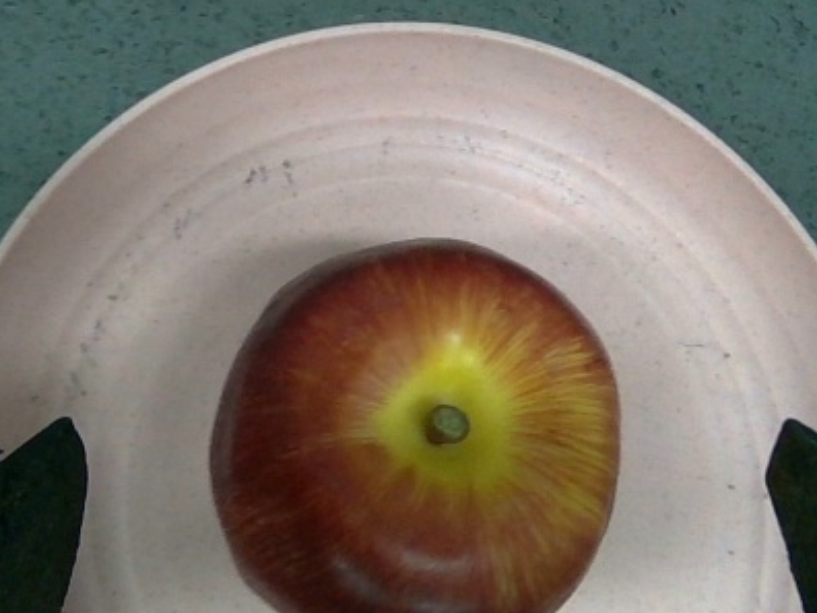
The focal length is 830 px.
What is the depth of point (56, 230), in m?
0.185
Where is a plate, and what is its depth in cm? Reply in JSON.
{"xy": [310, 147], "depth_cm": 21.1}
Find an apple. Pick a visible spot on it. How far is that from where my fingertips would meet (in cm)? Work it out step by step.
Where the fingertips would meet: pixel (426, 448), depth: about 10.2 cm
Apple: pixel (415, 436), depth: about 13.4 cm
Forward = object depth - fingertip depth = 13.4 - 10.2 = 3.2 cm
Right of the fingertips: about 0.2 cm
Down from the fingertips: about 0.4 cm
Total distance = sqrt(forward^2 + right^2 + down^2) = sqrt(3.2^2 + 0.2^2 + 0.4^2) = 3.2 cm
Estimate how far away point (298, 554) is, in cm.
12.9
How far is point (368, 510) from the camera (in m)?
0.130
